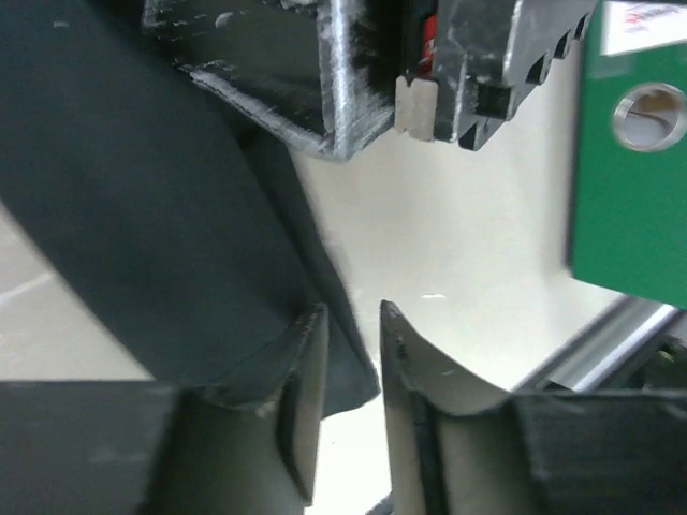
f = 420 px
### From the camera's point of view, which is nearer: pixel [512, 259] or the black underwear @ [141, 215]? Tell me briefly.
Of pixel [512, 259] and the black underwear @ [141, 215], the shallower in depth is the black underwear @ [141, 215].

### From the camera's point of view, which is nearer: pixel [477, 386] or pixel [251, 243]? Tell me briefly.
Of pixel [477, 386] and pixel [251, 243], the shallower in depth is pixel [477, 386].

### From the camera's point of view, which is nearer: pixel [178, 106] or pixel [646, 362]? Tell me briefly.
Of pixel [178, 106] and pixel [646, 362], the shallower in depth is pixel [178, 106].

### the depth at pixel [275, 212]? Report lengths in millimeters. Tell me briefly.
Pixel [275, 212] has a depth from the camera of 158 mm.

### Depth estimate for pixel [214, 221], please. Report lengths in millimeters. Tell me briefly.
Seen from the camera, pixel [214, 221] lies at a depth of 149 mm.

